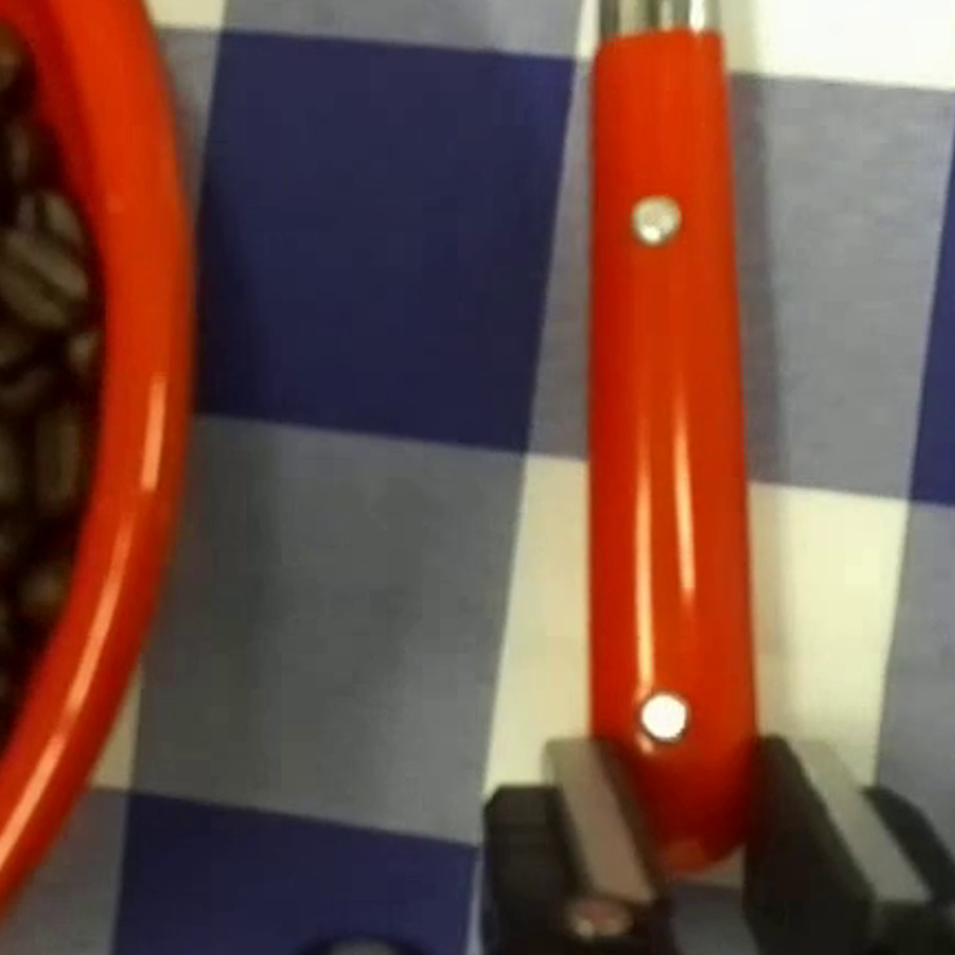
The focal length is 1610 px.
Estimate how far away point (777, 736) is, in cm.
16.9
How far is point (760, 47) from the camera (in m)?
0.171
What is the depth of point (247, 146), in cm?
18.0
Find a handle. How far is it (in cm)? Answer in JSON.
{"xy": [676, 678], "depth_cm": 16.2}
